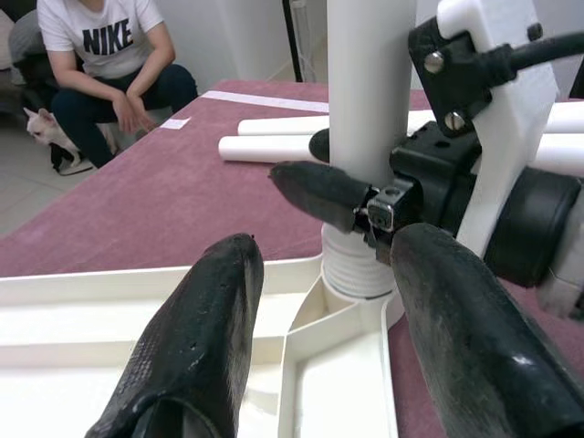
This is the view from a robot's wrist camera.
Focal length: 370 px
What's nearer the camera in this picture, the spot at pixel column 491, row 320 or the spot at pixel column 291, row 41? The spot at pixel column 491, row 320
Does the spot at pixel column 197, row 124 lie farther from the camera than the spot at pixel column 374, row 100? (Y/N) Y
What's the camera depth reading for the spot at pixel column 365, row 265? About 0.200 m
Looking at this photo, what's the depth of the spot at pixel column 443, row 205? About 0.144 m
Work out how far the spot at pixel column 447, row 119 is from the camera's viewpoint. About 0.121 m
